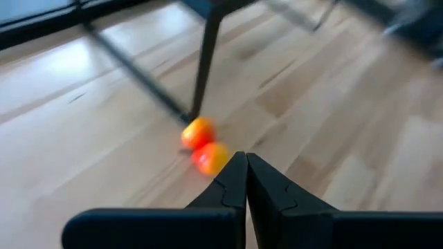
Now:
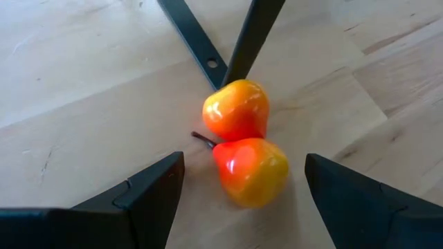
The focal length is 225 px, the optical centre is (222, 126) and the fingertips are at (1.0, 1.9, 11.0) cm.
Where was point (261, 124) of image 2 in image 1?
[211, 136]
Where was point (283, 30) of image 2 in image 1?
[214, 83]
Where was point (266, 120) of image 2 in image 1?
[214, 135]
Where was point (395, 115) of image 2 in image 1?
[281, 117]
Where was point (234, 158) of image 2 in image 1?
[202, 155]
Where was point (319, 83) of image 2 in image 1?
[238, 109]
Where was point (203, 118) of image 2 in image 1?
[182, 141]
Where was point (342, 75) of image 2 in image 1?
[249, 102]
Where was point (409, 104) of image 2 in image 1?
[287, 109]
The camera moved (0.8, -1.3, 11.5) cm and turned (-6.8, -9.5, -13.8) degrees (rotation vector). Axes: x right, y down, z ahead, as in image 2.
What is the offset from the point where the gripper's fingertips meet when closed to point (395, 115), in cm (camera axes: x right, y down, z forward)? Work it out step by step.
Match in image 1: (281, 117)
Lens distortion: small
Corrected for the turn = (281, 117) rotated by (6.8, 9.5, 13.8) degrees = (327, 109)
Parallax in x = 327 - 395 = -68 px
Pixels from centre = 327 - 222 = 105 px
Depth = (focal length * move right - pixels from centre * move ahead) / parallax = (225 * 0.8 - 105 * 11.5) / (-68) = (180 - 1207.5) / (-68) = -1027.5 / (-68) = 15.1 cm
Right of the camera ~ 11.8 cm
Down from the camera ~ -0.7 cm
From the fingertips = (right, down, depth) - fingertips = (11.8, -0.7, 15.1) - (1.0, 1.9, 11.0) = (10.8, -2.6, 4.1) cm
Between the fingers? no
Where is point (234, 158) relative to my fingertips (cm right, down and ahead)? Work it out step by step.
Match in image 1: (202, 155)
Lens distortion: small
Corrected for the turn = (202, 155) rotated by (6.8, 9.5, 13.8) degrees = (236, 127)
Parallax in y = 127 - 158 = -31 px
Pixels from centre = 127 - 126 = 1 px
Depth = (focal length * move down - pixels from centre * move ahead) / parallax = (225 * (-1.3) - 1 * 11.5) / (-31) = (-292.5 - 11.5) / (-31) = -304 / (-31) = 9.8 cm
Right of the camera = (x - centre x) * depth / focal length = (234 - 222) * 9.8 / 225 = 0.5 cm
Down from the camera = (y - centre y) * depth / focal length = (158 - 126) * 9.8 / 225 = 1.4 cm
From the fingertips = (right, down, depth) - fingertips = (0.5, 1.4, 9.8) - (1.0, 1.9, 11.0) = (-0.5, -0.5, -1.2) cm
Between the fingers? yes
